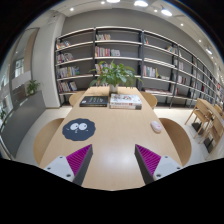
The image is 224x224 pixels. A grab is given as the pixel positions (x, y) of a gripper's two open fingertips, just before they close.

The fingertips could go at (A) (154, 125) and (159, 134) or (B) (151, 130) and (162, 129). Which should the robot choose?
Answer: B

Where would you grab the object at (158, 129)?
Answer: [[150, 130], [162, 129]]

